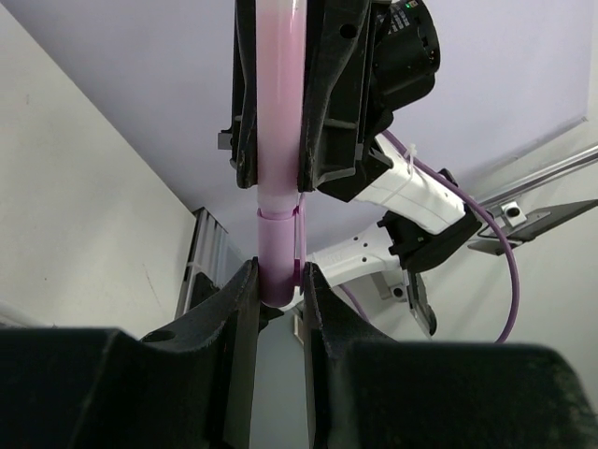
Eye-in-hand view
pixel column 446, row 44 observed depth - 0.668 m
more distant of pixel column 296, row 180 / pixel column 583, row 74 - pixel column 583, row 74
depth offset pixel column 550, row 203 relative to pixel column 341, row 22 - 0.845 m
